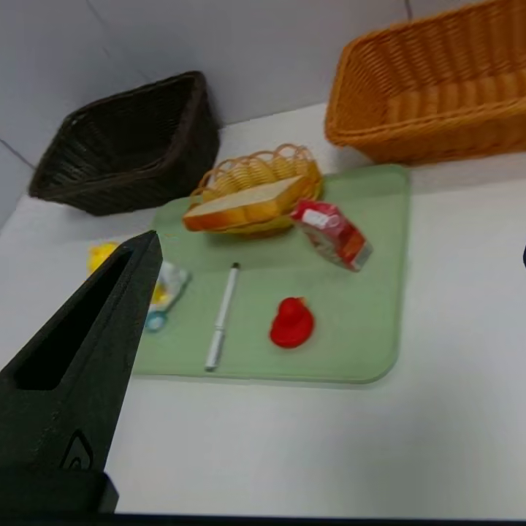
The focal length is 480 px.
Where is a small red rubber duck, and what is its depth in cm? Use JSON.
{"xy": [291, 327], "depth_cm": 46.3}
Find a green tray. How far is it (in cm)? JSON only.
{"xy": [346, 355], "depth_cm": 45.1}
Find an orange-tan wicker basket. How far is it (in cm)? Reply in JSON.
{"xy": [480, 81], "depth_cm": 56.8}
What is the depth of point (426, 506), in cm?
35.5
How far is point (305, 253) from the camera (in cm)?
54.4
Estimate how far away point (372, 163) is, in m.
0.578
